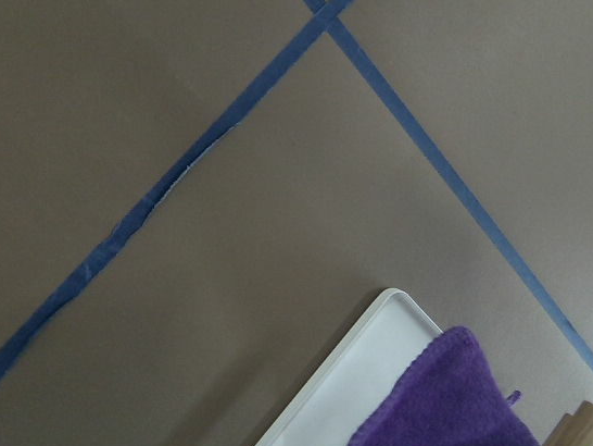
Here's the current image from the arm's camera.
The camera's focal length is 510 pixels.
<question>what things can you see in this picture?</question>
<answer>there's a purple cloth, a white tray, strips of blue tape on a brownish surface, and a bit of something wooden-looking in the corner.</answer>
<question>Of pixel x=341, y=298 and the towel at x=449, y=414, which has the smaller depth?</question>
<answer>towel at x=449, y=414</answer>
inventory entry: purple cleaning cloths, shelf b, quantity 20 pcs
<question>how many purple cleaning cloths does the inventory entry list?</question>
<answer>the entry lists 20 pcs.</answer>
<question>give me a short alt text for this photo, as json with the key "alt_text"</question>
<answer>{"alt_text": "a purple cloth lying on a white tray, on a brownish surface marked with blue tape"}</answer>
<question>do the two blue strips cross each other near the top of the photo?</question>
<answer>yes, they cross near the top.</answer>
